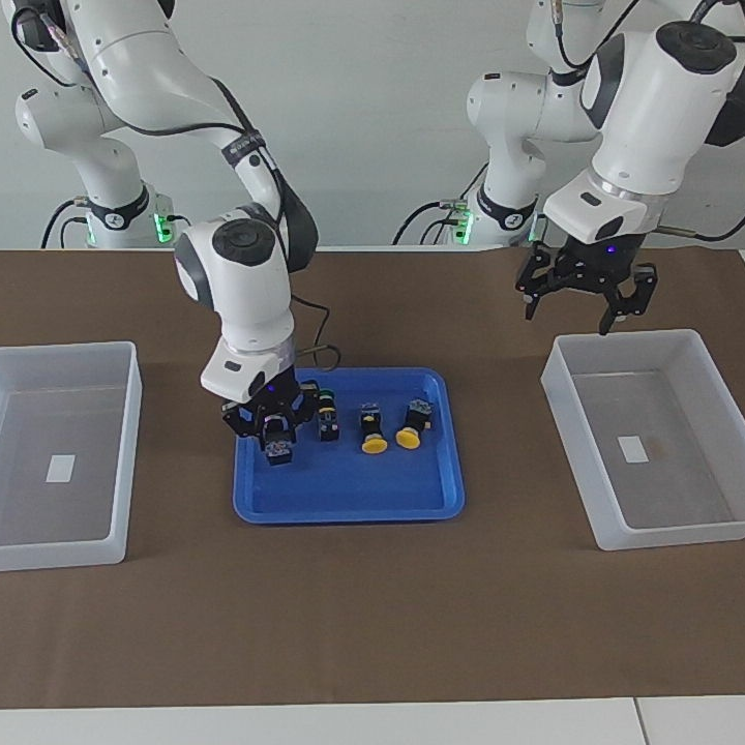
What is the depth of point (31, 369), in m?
1.056
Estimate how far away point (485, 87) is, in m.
1.130
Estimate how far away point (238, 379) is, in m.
0.737
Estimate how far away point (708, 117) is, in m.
0.560
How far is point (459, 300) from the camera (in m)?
1.177
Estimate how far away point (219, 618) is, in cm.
83.8
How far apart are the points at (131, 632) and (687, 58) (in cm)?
86.8
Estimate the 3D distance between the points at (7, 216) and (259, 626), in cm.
161.7
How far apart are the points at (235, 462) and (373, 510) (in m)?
0.215
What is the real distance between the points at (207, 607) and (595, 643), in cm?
51.1
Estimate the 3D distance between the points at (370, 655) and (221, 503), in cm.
29.3
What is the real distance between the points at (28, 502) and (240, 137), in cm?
59.7
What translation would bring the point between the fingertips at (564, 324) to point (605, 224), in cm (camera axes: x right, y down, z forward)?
-3.2, -8.3, -18.8
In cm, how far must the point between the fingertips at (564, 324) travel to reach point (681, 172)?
23.7
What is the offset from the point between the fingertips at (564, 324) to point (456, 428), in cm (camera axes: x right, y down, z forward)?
-9.3, 15.0, 20.2
